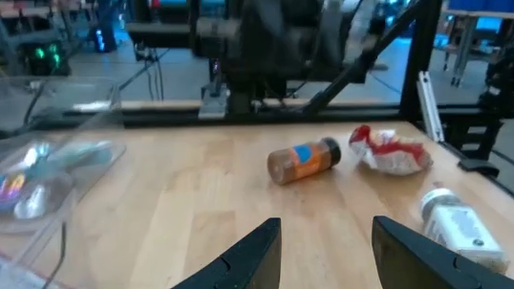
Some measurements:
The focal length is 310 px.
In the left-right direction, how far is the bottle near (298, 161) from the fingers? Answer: left by 0.8 centimeters
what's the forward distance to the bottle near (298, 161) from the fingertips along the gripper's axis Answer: approximately 29.7 centimeters
